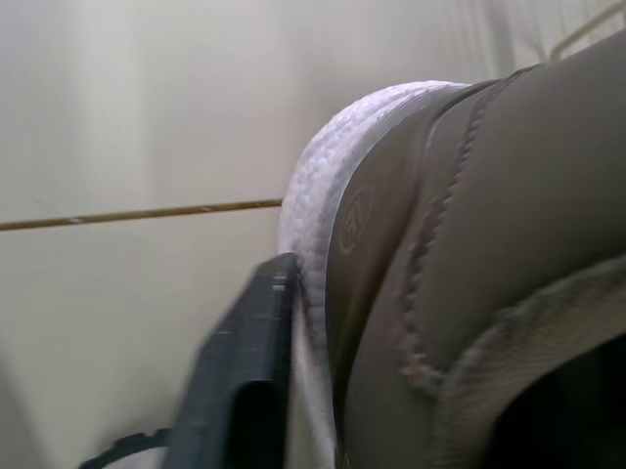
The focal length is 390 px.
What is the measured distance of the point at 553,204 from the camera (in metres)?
0.046

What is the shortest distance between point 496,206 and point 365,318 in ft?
0.099

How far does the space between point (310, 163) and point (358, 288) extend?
4.4cm

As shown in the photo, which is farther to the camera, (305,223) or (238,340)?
(305,223)

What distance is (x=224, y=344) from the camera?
0.216 ft

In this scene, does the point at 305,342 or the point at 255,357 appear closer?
the point at 255,357

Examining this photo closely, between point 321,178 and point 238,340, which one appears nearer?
point 238,340

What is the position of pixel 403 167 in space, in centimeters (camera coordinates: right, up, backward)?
(1.6, 1.2, -7.0)

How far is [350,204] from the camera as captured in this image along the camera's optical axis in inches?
3.41

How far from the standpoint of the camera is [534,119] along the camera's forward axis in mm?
51

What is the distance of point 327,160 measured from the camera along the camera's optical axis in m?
0.101

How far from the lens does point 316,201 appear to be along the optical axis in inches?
3.91

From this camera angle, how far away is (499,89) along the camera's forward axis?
0.198 feet

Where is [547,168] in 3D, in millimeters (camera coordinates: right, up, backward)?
(28, 8, -48)

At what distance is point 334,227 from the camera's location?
0.091 m

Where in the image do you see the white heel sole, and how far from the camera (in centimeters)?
(313, 195), 10.1 centimeters

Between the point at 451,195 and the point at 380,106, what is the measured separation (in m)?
0.055

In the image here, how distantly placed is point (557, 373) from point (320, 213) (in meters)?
0.059
